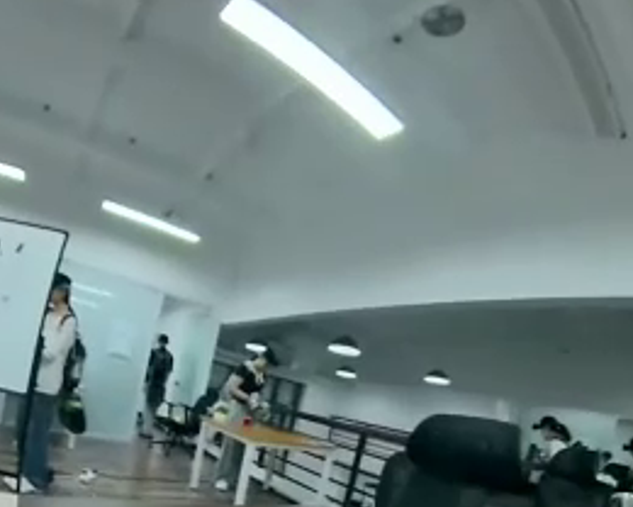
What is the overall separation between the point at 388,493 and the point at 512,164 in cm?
293.9

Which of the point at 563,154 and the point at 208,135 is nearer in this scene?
the point at 563,154

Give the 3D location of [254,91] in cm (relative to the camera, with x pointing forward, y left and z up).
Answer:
(357.5, 54.2, 154.0)

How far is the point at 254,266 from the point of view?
5.52 meters

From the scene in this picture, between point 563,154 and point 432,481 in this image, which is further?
point 563,154

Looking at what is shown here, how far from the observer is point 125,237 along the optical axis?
5146mm

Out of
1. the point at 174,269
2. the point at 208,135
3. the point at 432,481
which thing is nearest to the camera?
the point at 432,481

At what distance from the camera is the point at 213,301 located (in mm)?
5613

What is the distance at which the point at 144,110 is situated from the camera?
3.94 metres

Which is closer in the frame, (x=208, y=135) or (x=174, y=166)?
(x=208, y=135)

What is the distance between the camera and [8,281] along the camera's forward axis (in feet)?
5.19

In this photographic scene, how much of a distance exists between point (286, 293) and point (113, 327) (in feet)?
8.23

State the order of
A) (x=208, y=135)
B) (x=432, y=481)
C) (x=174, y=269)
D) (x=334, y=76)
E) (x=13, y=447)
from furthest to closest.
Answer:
1. (x=174, y=269)
2. (x=208, y=135)
3. (x=13, y=447)
4. (x=334, y=76)
5. (x=432, y=481)

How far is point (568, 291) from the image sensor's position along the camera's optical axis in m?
2.31

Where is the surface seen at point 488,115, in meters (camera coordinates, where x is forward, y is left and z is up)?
(3.126, -1.402, 1.197)

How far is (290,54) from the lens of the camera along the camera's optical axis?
203.2cm

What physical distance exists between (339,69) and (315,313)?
2.64 metres

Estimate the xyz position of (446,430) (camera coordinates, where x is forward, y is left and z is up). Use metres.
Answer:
(0.932, -0.381, -0.468)

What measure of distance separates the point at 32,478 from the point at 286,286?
3.52 metres

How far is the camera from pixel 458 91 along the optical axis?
3051 mm

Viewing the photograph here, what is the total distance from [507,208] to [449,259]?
0.62m

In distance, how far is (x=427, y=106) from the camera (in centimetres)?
327.7

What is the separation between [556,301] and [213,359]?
4475mm
